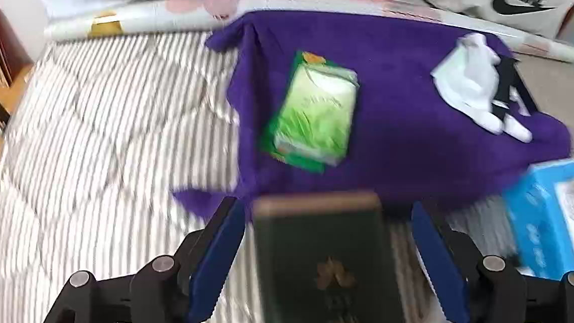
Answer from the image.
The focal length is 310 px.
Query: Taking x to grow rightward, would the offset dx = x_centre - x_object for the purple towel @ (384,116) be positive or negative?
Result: negative
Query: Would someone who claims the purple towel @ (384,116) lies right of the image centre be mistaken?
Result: no
